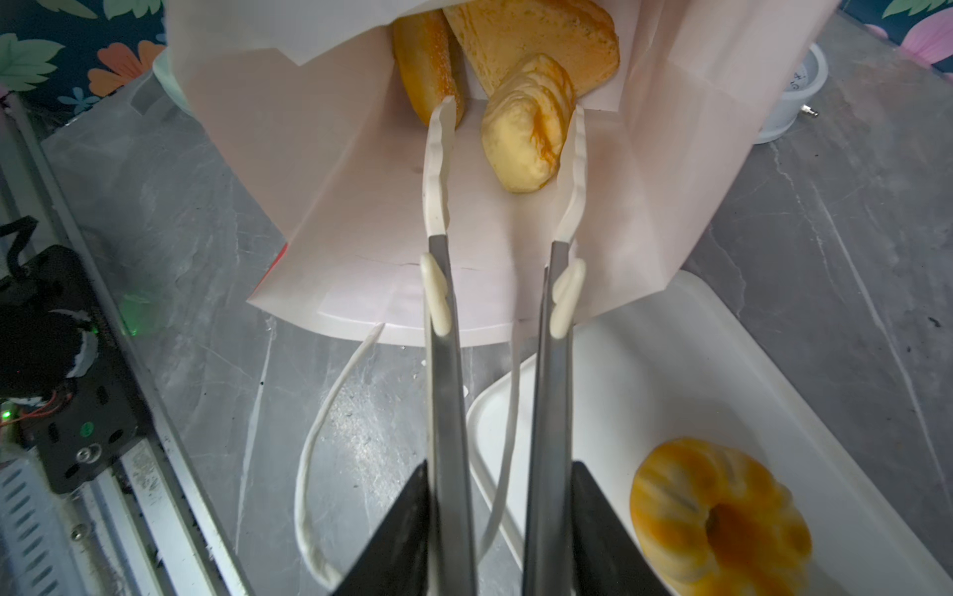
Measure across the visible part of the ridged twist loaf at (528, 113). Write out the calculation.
Physical span ≈ 8.8 cm
Opposite edges: (508, 190), (544, 53)
Span in pixels = √((544 − 508)² + (190 − 53)²) = 142 px
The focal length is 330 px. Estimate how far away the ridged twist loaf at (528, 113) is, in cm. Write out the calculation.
Depth = focal length × physical span / span in pixels = 330 × 8.8 / 142 = 20.5 cm
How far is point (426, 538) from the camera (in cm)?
7.5
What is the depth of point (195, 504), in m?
0.25
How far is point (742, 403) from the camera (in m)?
0.25
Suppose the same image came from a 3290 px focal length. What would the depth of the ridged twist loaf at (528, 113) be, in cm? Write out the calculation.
Depth = focal length × physical span / span in pixels = 3290 × 8.8 / 142 = 203.9 cm
